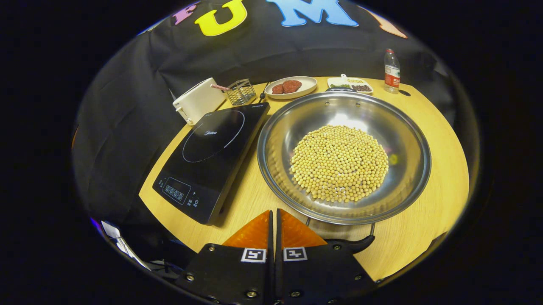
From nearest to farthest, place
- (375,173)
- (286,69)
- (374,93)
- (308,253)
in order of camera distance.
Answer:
(308,253)
(375,173)
(374,93)
(286,69)

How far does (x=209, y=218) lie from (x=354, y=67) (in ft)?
2.565

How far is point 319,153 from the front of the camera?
244 mm

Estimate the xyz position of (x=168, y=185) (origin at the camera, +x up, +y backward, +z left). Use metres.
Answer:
(-0.080, -0.247, 0.247)

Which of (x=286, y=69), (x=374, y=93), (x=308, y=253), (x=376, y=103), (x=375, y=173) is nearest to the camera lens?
(x=308, y=253)

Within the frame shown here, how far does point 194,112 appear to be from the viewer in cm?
44.0

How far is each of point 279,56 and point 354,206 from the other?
701mm

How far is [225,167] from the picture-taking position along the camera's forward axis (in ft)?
0.794

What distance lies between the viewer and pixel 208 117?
0.404m

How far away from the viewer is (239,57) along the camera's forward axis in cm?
51.0

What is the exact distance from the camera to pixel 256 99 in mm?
498

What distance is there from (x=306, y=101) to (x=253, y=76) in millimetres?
507

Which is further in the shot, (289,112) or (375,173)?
(289,112)

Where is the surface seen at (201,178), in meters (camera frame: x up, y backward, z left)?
(-0.051, -0.236, 0.138)

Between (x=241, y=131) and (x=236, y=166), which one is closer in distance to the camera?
(x=236, y=166)

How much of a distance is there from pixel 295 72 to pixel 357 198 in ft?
2.133

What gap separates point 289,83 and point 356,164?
448 millimetres

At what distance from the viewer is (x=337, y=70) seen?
0.462m

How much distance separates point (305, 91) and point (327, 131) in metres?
0.225

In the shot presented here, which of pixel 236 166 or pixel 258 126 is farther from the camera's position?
pixel 258 126

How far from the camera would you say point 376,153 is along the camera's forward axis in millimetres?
203

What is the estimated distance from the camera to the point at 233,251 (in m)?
0.061

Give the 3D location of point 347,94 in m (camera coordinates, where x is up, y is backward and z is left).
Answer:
(0.159, -0.247, -0.172)
